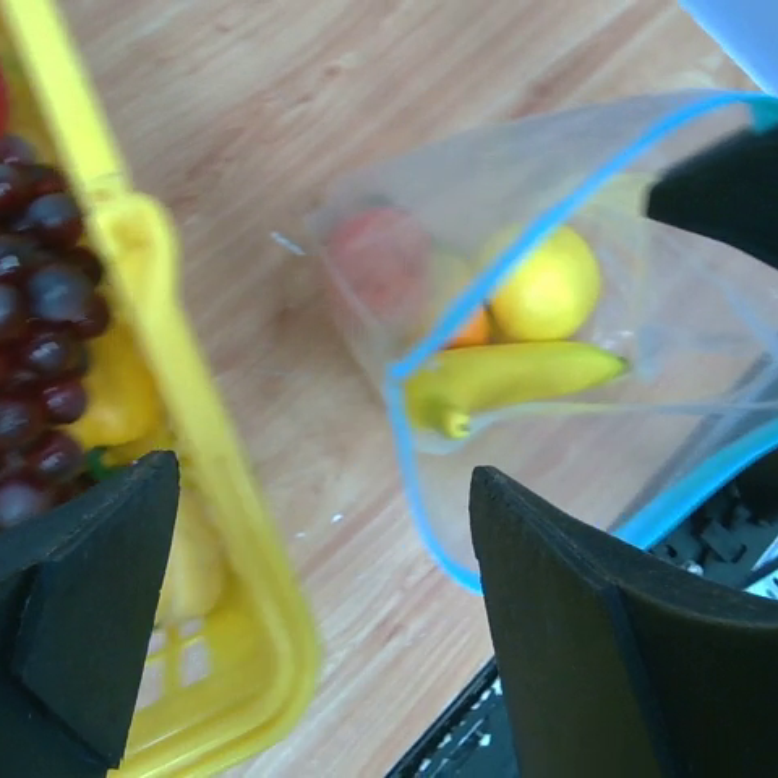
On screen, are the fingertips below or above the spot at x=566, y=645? above
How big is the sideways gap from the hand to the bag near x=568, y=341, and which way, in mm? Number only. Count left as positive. -143
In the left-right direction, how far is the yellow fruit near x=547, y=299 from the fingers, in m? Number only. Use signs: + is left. -0.127
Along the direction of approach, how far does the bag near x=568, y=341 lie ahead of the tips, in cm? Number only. 19.0
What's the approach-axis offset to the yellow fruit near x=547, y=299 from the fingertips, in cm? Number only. 20.3
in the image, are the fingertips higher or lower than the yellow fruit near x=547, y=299 lower
